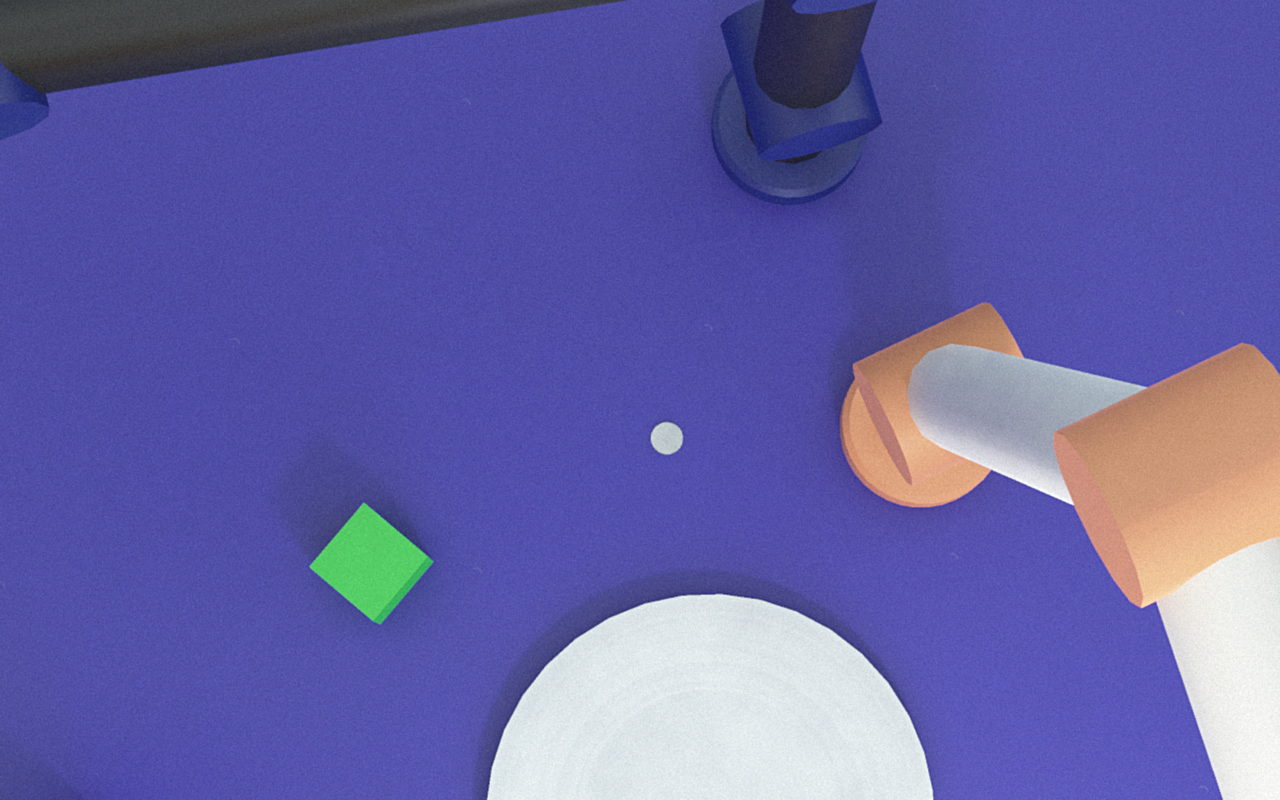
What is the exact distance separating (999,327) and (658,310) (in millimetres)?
285

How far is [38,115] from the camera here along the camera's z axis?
148.2 cm

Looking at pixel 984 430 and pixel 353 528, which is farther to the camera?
pixel 353 528

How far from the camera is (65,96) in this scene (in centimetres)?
192.8

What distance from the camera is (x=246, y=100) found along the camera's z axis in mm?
1928

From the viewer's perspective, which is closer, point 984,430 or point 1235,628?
point 1235,628

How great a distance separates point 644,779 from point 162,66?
0.617m

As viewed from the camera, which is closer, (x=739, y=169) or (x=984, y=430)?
(x=984, y=430)

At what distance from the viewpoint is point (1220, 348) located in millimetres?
1909

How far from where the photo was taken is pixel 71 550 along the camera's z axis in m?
1.896

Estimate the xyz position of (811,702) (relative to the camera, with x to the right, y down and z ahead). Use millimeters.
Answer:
(104, 183, 1876)

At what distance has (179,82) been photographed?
192.9 cm

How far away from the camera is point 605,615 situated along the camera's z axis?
74.46 inches

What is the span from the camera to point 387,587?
1.844 m

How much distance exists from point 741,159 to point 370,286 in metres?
0.242

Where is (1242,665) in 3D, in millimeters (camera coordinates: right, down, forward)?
(232, 102, 1195)

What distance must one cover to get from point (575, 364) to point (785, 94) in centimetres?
27.8
